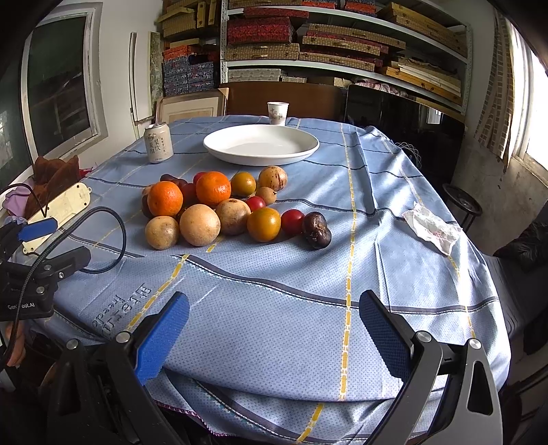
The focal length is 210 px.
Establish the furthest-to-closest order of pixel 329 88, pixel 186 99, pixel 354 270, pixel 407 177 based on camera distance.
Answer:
pixel 186 99, pixel 329 88, pixel 407 177, pixel 354 270

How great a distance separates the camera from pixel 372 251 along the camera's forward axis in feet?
0.76

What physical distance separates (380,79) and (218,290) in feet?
5.36

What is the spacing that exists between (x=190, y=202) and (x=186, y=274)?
0.12m

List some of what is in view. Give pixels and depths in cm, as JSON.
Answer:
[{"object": "blue checked tablecloth", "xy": [343, 274], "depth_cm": 20.2}, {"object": "fruits", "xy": [219, 205], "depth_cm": 23.7}, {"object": "white plate", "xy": [261, 144], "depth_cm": 49.4}, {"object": "paper cup", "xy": [277, 113], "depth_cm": 62.3}, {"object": "crumpled tissue", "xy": [432, 228], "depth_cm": 26.1}, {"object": "wrinkled dark fruit", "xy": [317, 230], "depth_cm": 21.7}]

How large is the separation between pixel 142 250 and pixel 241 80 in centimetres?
158.5

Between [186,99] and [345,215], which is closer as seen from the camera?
[345,215]

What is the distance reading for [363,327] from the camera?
15.4 centimetres

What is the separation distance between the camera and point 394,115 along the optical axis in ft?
3.56

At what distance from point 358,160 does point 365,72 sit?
1.21m

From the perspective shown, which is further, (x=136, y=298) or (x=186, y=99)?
(x=186, y=99)

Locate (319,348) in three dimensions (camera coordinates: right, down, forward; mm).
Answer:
(32, 85, 137)

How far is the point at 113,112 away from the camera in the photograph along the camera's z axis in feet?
3.29

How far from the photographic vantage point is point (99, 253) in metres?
0.19

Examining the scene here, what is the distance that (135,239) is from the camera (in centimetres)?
22.0

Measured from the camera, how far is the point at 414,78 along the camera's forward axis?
35.85 inches

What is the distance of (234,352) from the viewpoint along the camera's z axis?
128 millimetres

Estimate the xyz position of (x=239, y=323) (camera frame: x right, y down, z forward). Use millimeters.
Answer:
(-27, 68, 148)
